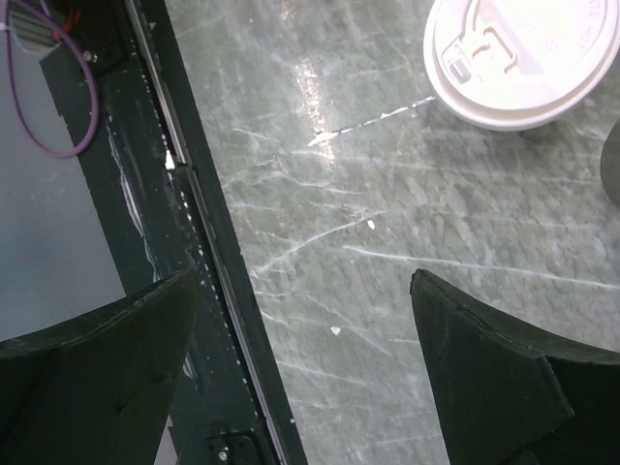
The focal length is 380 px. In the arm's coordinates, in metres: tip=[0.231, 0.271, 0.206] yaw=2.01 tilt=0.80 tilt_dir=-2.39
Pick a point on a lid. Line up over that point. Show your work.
Lid: pixel (511, 63)
Going straight down, the gripper lands at: (382, 225)
Gap right in the picture ≈ 0.079 m
Gap up in the picture ≈ 0.093 m
Picture right, in the arm's axes = (cos(yaw), sin(yaw)) = (cos(2.01), sin(2.01)) = (-0.425, 0.905)
Picture up, in the arm's axes = (-sin(yaw), cos(yaw)) = (-0.905, -0.425)
Move = gap right × picture right + gap up × picture up = 0.079 × (-0.425, 0.905) + 0.093 × (-0.905, -0.425) = (-0.118, 0.032) m
New position = tip + move = (0.231, 0.271) + (-0.118, 0.032) = (0.113, 0.303) m
Length of the move = √((-0.118)² + 0.032²) = 0.122 m
Lined up to begin with (within 0.02 m)? 0.122 ≥ 0.02, so no
